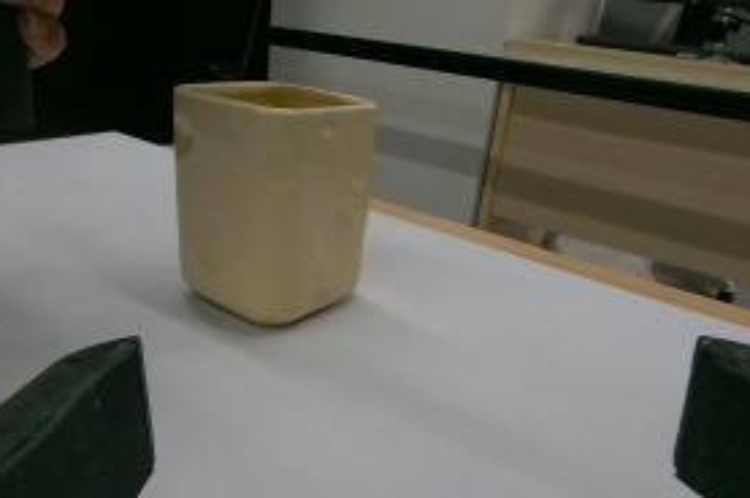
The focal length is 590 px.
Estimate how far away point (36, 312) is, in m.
0.298
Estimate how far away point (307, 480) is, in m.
0.212
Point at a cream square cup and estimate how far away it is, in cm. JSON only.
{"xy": [272, 139], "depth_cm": 25.3}
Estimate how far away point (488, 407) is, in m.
0.262
